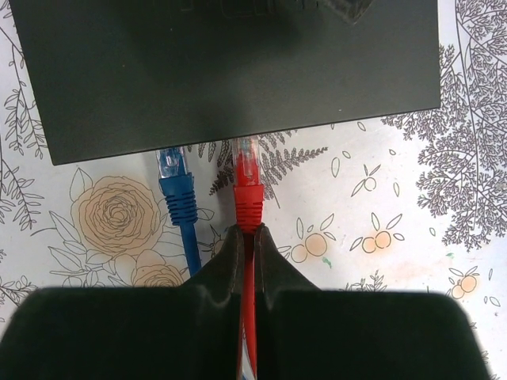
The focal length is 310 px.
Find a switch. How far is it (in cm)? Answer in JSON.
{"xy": [230, 71], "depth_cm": 11.8}
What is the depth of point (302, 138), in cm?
15.1
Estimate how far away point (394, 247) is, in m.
0.166
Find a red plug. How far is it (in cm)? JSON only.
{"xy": [248, 186], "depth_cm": 13.5}
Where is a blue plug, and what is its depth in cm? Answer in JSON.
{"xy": [173, 171], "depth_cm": 13.5}
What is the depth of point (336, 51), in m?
0.121
